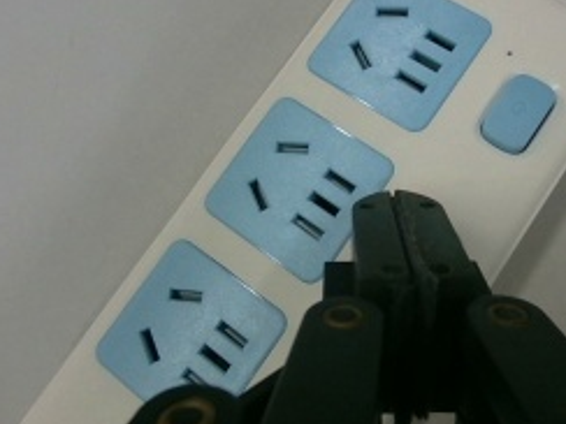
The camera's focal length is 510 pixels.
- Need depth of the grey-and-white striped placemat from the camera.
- Not in frame
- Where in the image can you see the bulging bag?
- Not in view
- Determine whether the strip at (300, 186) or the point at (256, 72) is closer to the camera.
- The strip at (300, 186)
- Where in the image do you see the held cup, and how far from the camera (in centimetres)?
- Not found
